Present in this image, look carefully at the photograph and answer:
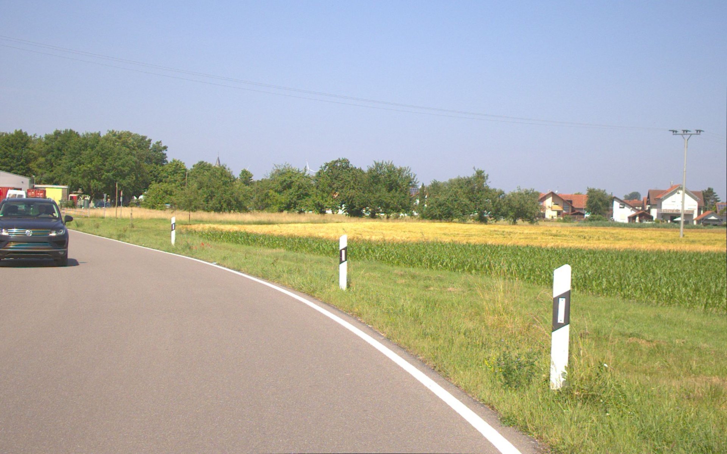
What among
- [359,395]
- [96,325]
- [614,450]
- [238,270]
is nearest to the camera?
[614,450]

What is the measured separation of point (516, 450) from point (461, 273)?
34.6m

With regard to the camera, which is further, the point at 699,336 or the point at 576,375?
the point at 699,336

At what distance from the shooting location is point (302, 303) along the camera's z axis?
66.9ft

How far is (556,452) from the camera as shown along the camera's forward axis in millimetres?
7938

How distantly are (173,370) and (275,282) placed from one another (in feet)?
45.3

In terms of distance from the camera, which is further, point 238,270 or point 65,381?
point 238,270

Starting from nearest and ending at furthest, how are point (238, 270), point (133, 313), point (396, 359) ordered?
point (396, 359) < point (133, 313) < point (238, 270)

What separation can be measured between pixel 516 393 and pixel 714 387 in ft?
16.5

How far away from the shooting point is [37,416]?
9348mm

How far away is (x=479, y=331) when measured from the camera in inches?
670

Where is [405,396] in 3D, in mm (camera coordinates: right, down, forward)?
(355, 1377, 10308)

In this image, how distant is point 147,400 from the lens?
33.0ft

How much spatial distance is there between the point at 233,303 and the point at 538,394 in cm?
1155

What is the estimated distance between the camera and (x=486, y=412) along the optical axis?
31.0ft

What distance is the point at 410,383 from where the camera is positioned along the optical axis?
36.2 ft

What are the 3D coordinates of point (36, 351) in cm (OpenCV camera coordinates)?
(-347, 137, 1386)

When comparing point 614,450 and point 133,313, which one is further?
point 133,313

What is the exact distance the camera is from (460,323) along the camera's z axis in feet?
56.9

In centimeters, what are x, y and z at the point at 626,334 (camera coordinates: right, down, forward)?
(463, 193, 2259)

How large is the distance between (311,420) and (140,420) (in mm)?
1237

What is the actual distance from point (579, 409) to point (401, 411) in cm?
141

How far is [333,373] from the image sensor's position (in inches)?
462
